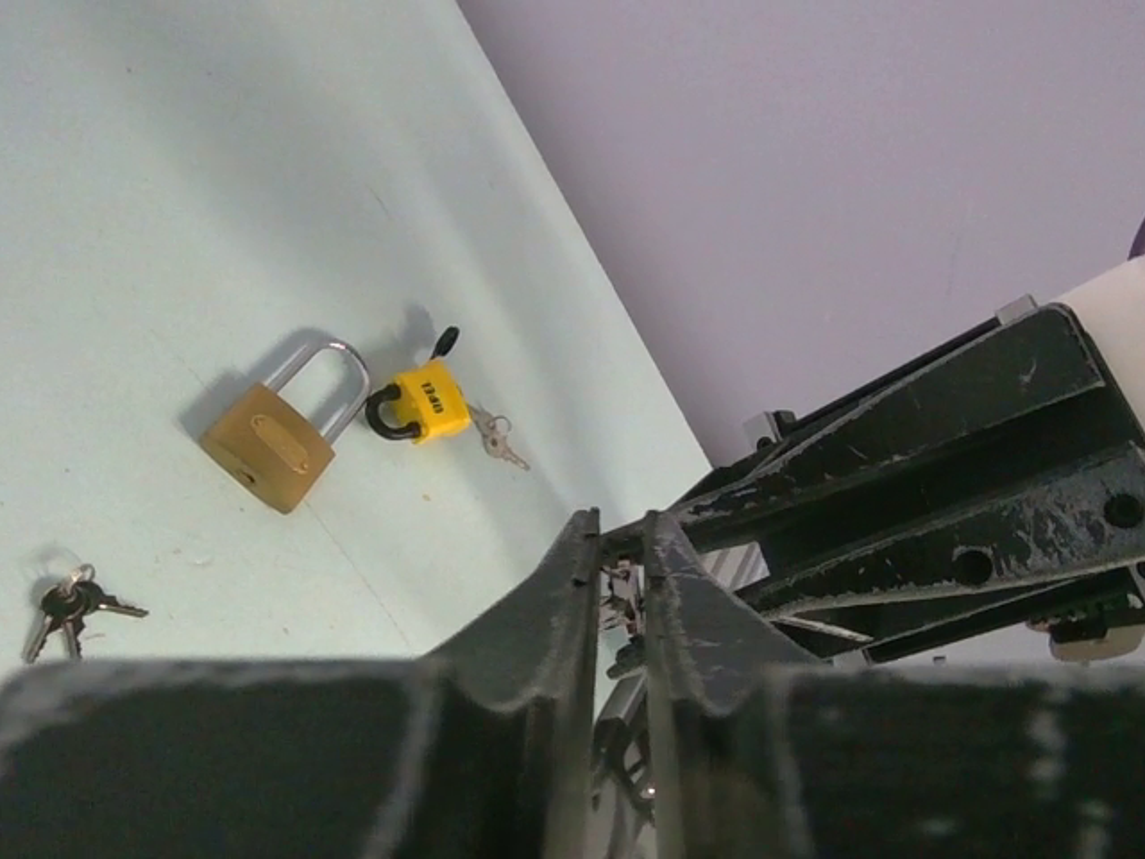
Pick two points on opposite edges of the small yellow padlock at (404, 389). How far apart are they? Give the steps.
Real span ≈ 5.3 cm
Edges: (371, 395), (455, 381)
Apparent span = √((455 − 371)² + (395 − 381)²) = 85 px
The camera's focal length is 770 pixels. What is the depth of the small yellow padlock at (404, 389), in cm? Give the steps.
Distance = focal length × real span / apparent span = 770 × 5.3 / 85 = 48.0 cm
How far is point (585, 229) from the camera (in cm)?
81.8
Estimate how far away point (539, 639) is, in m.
0.08
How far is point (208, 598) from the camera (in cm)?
35.8
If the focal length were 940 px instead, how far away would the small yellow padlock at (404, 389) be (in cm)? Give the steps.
Distance = focal length × real span / apparent span = 940 × 5.3 / 85 = 58.6 cm
